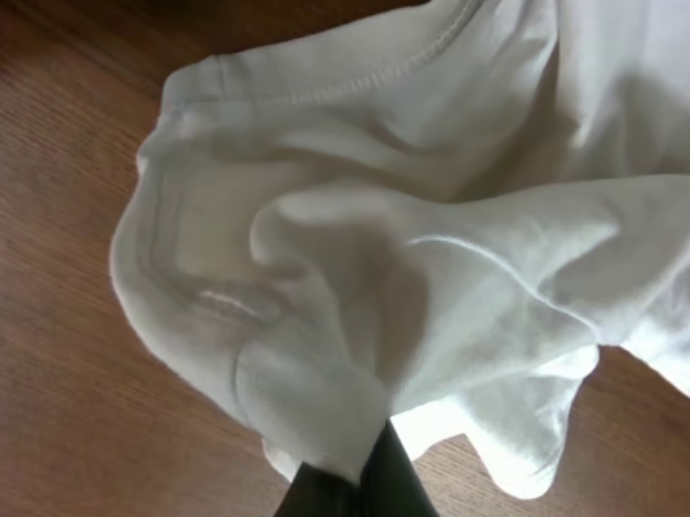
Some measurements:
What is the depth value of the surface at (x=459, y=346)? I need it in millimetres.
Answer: approximately 181 millimetres
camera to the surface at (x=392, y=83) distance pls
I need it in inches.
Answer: approximately 6.5 inches
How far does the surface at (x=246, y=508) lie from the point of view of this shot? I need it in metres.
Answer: approximately 0.226 metres
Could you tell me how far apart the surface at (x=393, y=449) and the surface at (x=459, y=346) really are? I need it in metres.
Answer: approximately 0.110 metres
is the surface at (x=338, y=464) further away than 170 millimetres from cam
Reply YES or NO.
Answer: NO
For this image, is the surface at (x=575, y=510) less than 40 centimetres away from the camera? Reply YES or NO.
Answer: YES
